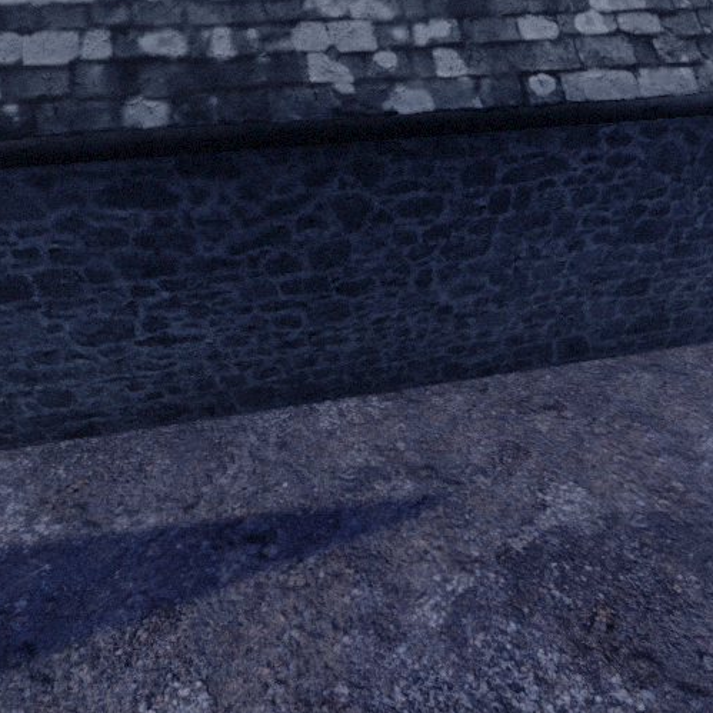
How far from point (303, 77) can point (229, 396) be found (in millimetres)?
3161

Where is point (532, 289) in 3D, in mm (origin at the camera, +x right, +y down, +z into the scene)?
(1948, -736, 4955)

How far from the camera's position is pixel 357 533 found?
3.82 meters

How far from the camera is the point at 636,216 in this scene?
4.66 meters

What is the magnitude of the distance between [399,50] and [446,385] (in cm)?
337

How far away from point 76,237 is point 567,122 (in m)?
4.32

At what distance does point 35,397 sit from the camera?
481 centimetres

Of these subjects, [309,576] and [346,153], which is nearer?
[309,576]

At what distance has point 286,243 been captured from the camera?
4321mm

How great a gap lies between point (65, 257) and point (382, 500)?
3478 millimetres

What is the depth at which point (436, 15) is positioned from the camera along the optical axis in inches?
158

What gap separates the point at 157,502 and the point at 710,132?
6336 mm

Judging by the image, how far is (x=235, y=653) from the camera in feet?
10.2

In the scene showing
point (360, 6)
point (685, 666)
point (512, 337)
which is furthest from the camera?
point (512, 337)

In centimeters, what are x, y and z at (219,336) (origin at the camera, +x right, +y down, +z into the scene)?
(-137, -19, 473)

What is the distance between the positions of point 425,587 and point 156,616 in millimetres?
1988

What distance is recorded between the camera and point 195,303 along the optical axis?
451 centimetres

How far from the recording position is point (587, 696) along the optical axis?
2.69 m

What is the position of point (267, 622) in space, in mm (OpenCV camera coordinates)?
(-630, 1916, 3278)

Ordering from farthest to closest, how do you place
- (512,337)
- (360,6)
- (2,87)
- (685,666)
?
(512,337) → (360,6) → (2,87) → (685,666)

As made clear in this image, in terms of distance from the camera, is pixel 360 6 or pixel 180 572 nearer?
pixel 180 572

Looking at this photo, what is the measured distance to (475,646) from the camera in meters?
3.00

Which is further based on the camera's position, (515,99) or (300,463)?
(300,463)
